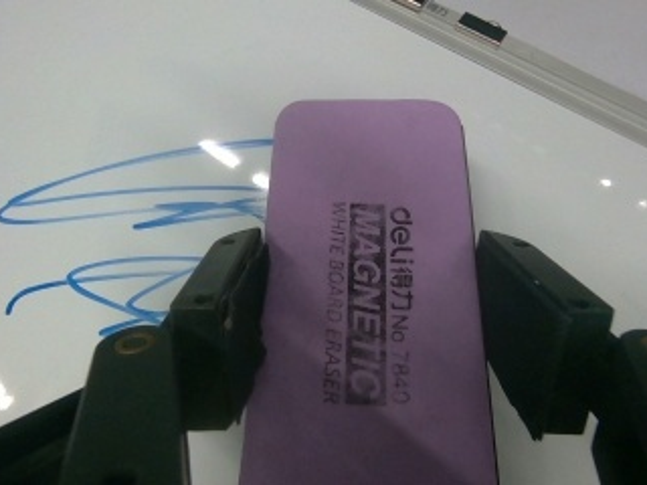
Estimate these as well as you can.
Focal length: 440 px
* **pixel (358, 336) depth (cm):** 8.3
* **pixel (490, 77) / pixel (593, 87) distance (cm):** 3.7
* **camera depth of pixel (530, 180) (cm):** 14.3
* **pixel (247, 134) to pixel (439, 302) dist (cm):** 9.4
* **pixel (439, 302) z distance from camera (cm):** 8.5
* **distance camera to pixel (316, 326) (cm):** 8.4
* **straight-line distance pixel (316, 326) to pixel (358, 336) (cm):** 0.8
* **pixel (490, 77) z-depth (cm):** 15.9
